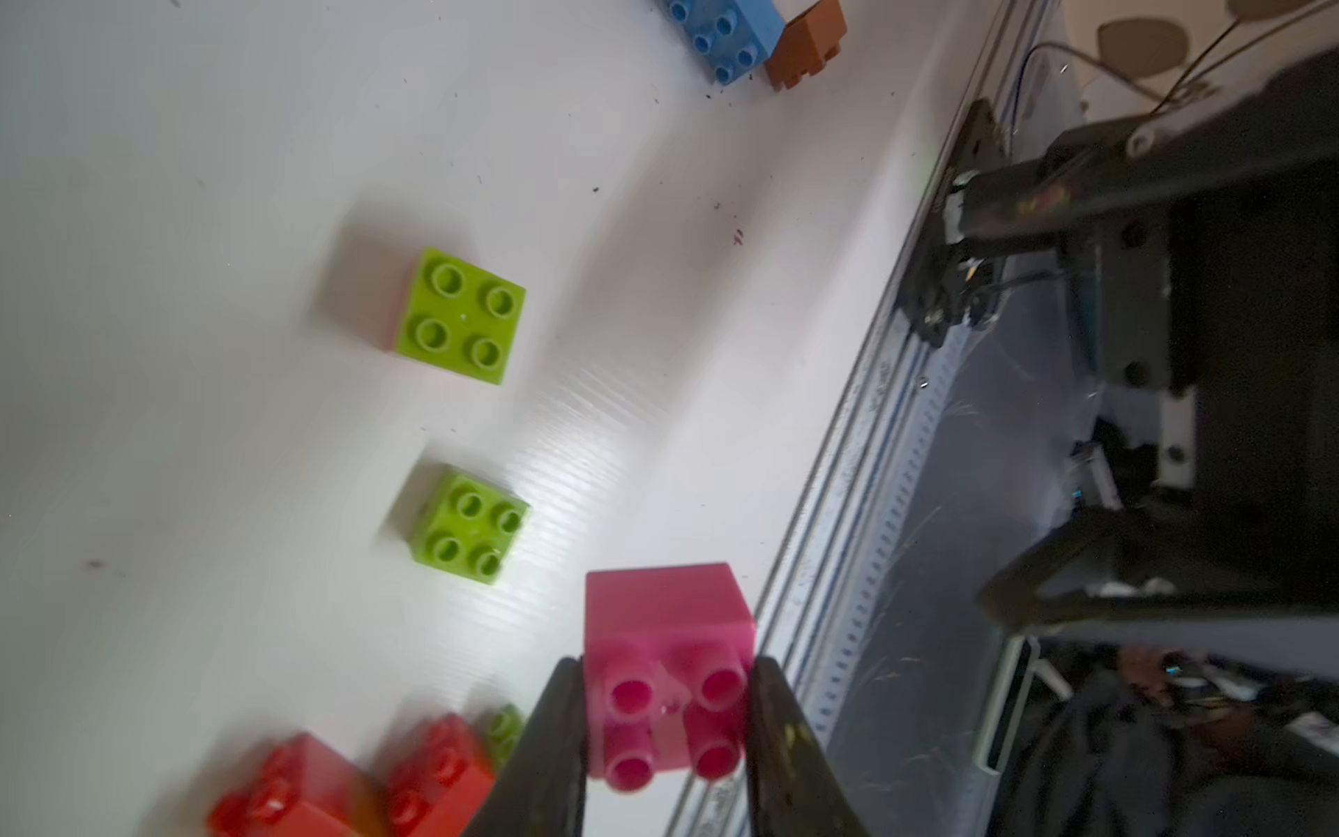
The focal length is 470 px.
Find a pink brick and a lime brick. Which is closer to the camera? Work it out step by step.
Pink brick: pixel (671, 629), depth: about 8.4 cm
Lime brick: pixel (462, 306), depth: about 14.4 cm
Depths: 8.4 < 14.4
Answer: pink brick
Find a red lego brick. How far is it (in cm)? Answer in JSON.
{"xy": [309, 794], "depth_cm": 14.3}
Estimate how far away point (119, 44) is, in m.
0.124
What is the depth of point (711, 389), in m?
0.258
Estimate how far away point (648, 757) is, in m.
0.084
